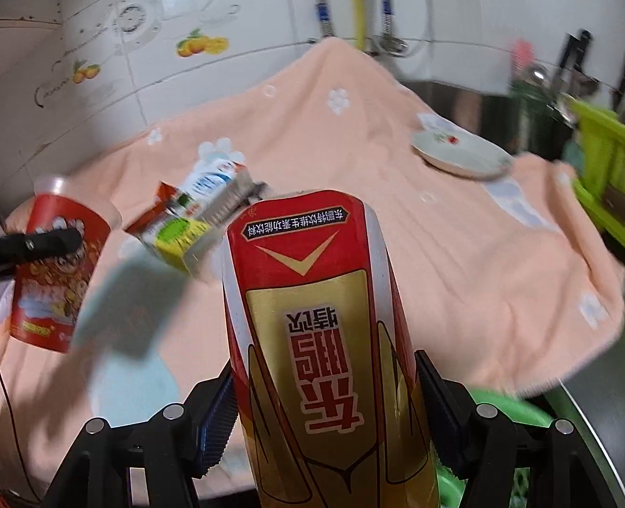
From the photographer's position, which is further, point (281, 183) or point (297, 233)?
point (281, 183)

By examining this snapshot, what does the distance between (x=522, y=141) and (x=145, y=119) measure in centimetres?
74.0

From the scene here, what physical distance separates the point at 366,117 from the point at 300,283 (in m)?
0.452

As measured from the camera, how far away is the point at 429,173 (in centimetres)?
40.2

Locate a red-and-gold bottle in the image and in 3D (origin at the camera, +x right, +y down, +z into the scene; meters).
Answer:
[329,385], at (0.005, 0.038, 0.078)

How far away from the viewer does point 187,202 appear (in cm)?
36.1

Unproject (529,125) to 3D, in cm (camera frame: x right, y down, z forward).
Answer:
(41.9, -26.8, 41.3)

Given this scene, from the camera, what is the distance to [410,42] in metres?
0.498

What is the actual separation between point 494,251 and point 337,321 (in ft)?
0.799

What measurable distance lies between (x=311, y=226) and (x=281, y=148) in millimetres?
450

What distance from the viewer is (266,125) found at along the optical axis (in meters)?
0.498

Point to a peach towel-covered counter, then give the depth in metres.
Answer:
(454, 266), 0.251 metres

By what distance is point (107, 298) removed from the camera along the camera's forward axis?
312 millimetres

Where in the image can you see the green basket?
(512, 413)

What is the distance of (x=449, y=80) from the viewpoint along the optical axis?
52.5 cm

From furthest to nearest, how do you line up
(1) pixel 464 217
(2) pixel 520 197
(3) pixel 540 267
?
1. (2) pixel 520 197
2. (1) pixel 464 217
3. (3) pixel 540 267

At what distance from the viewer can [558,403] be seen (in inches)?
6.06

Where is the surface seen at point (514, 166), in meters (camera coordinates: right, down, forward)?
(0.335, -0.156, 0.386)

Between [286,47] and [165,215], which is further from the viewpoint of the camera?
[286,47]

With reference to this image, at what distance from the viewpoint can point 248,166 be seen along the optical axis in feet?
1.687
